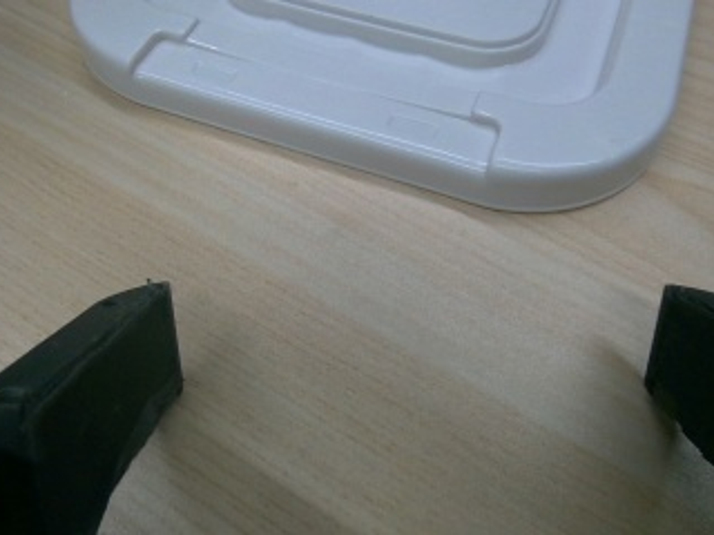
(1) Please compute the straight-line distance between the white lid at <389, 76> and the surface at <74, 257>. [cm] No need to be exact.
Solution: 9 cm
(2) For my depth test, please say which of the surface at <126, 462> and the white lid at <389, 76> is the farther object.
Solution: the white lid at <389, 76>
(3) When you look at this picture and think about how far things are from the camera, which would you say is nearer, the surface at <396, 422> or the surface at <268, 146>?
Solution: the surface at <396, 422>
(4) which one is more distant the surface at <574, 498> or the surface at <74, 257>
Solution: the surface at <74, 257>
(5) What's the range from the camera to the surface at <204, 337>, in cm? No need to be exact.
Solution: 10 cm
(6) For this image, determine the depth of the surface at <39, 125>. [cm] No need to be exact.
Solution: 13 cm
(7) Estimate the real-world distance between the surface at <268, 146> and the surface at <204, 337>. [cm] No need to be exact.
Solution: 5 cm
